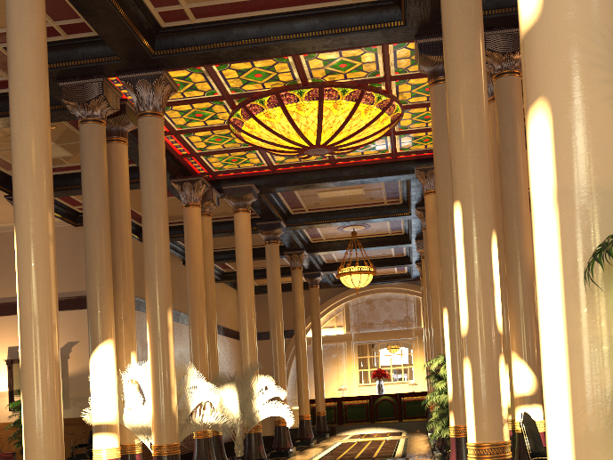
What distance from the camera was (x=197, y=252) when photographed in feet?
50.7

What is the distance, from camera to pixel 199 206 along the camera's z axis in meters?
15.7

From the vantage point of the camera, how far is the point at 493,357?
6.29 m

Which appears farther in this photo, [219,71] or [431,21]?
[219,71]

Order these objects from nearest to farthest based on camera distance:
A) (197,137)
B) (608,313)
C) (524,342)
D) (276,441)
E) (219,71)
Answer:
1. (608,313)
2. (524,342)
3. (219,71)
4. (197,137)
5. (276,441)

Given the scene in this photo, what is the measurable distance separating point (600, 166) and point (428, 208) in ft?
44.3

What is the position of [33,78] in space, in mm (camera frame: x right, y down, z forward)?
(-2481, -1329, 7418)

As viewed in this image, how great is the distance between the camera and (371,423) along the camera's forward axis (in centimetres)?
2791

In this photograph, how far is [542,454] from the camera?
7.67 meters

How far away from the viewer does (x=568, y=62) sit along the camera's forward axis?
2.52m

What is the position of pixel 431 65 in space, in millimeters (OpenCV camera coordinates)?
(1585, -2083, 10490)

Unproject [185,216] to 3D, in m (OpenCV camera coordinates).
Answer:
(-2.39, -0.24, 15.64)

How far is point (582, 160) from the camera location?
2442 mm

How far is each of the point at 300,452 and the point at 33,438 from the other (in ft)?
45.3

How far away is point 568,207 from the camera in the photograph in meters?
2.44

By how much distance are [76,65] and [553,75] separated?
9.13m

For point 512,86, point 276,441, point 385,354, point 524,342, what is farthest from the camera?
point 385,354

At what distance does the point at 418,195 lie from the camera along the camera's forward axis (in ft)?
59.6

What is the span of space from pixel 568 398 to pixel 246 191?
14.2m

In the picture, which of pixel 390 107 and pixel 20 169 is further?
pixel 390 107

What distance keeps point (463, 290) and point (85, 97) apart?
259 inches

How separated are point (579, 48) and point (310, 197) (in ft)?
53.8
